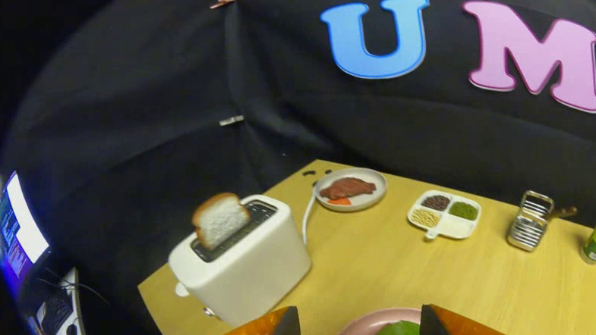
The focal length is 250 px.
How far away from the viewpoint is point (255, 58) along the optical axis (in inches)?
37.82

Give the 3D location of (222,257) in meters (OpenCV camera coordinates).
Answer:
(-0.110, 0.133, 0.313)

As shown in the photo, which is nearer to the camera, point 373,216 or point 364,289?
point 364,289

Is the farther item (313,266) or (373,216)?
(373,216)

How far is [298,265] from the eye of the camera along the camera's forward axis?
0.406 metres

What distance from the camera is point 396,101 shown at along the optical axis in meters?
0.665

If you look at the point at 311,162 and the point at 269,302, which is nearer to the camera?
the point at 269,302

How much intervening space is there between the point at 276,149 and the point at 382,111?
542 millimetres

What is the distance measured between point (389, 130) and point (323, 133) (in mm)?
274

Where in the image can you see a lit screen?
(21, 227)

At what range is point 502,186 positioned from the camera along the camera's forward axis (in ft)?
1.719

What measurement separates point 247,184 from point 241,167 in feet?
0.308

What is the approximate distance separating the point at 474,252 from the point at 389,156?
0.462 m

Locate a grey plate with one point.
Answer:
(377, 183)

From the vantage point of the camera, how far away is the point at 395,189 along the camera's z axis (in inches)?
25.39

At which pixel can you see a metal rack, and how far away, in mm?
(531,222), 322 mm

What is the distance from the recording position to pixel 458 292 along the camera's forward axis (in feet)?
0.985

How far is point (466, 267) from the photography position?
1.129 ft

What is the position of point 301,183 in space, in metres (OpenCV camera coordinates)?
(0.012, 0.060, 0.812)

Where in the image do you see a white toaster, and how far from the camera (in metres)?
[253, 268], 0.335 metres

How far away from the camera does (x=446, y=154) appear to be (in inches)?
24.41

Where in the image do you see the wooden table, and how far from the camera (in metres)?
(552,295), 0.197 metres
